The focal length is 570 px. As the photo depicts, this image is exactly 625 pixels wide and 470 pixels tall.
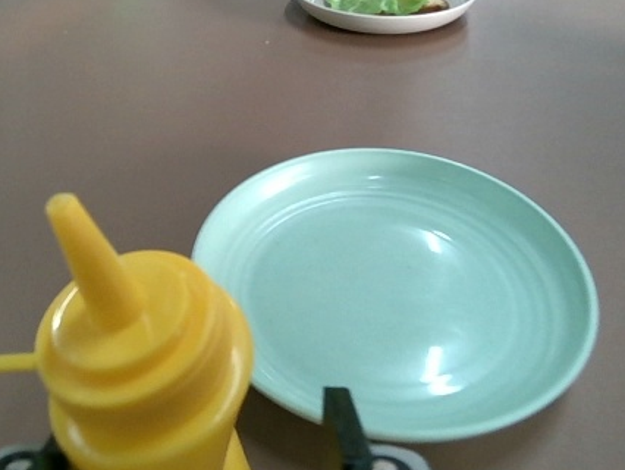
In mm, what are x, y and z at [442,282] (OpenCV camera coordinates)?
(70, 26, 318)

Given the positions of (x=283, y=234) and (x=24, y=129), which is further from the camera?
(x=24, y=129)

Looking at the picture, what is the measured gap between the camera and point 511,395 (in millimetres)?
256

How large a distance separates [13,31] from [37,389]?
47.3cm

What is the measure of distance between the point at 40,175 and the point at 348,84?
10.43 inches

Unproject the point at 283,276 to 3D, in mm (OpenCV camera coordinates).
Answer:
(-16, 23, 315)

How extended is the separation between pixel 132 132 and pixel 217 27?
21.5cm

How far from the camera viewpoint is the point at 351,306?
0.302m

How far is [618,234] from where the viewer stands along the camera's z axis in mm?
357

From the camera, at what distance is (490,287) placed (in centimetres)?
31.6

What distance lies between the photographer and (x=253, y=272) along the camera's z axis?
315 mm

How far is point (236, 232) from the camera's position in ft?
1.072

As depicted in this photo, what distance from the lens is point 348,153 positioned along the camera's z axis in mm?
374

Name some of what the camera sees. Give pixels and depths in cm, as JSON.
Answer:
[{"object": "yellow squeeze bottle", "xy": [153, 397], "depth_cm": 10.4}]

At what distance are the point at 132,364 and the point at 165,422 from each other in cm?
1.4

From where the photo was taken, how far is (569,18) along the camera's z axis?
61.2 centimetres

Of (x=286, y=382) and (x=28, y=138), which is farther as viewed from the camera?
(x=28, y=138)

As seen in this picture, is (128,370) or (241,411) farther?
(241,411)
